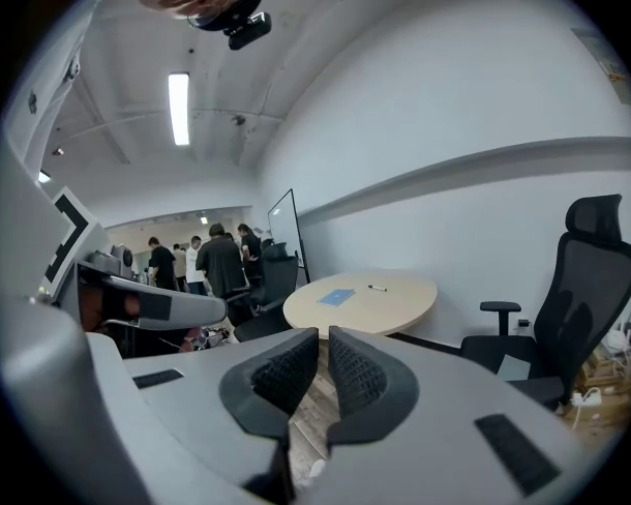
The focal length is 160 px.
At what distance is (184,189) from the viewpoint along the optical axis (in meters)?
2.723

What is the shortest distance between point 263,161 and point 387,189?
307.4 cm

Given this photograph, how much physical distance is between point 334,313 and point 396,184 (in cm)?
119.1

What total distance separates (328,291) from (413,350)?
3.788ft

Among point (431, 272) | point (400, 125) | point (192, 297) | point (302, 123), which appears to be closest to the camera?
point (192, 297)

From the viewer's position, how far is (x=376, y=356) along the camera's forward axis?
0.063m

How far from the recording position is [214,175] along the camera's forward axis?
3118mm

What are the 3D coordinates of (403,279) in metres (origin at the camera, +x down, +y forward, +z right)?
(0.208, 1.061, 0.659)

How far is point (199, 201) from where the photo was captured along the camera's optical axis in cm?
292.5

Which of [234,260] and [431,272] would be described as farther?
[234,260]

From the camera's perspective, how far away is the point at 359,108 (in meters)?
1.125

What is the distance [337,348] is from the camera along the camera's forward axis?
8.9 centimetres

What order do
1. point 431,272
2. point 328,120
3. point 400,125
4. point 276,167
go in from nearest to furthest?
point 400,125, point 431,272, point 328,120, point 276,167

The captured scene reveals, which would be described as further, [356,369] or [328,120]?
[328,120]

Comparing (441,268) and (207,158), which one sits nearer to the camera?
(441,268)

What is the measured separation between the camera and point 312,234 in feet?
7.897

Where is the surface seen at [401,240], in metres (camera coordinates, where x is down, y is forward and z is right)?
(-0.106, 1.296, 0.781)

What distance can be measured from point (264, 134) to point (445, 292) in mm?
3687

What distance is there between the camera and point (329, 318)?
79.2 cm

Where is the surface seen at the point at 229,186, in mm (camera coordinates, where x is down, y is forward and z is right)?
(-1561, 3329, -2080)

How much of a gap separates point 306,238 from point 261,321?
4.705 feet

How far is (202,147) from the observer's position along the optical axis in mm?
2559

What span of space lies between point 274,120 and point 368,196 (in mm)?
2211
